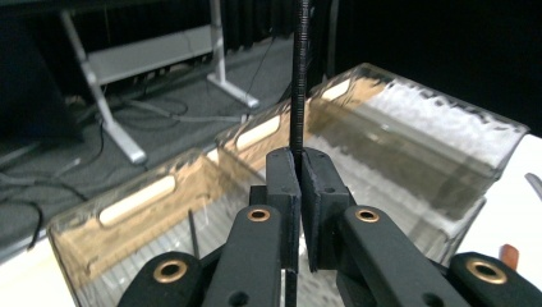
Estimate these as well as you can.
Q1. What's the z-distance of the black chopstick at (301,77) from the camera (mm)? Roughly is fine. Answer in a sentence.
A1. From the lens, the black chopstick at (301,77) is about 106 mm away.

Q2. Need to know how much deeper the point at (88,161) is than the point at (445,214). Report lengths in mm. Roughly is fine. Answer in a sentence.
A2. The distance from the camera to the point at (88,161) exceeds that to the point at (445,214) by 996 mm.

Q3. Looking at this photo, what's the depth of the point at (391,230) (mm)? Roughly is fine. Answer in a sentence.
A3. From the viewpoint of this photo, the point at (391,230) is 65 mm away.

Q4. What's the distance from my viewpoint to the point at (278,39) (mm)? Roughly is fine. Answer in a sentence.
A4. The camera is separated from the point at (278,39) by 2537 mm.

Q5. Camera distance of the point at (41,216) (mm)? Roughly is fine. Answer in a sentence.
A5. The point at (41,216) has a depth from the camera of 1115 mm.

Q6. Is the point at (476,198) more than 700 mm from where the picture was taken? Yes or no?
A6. No.

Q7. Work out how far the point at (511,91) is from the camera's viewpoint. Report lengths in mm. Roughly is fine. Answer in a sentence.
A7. The point at (511,91) appears at a camera distance of 734 mm.

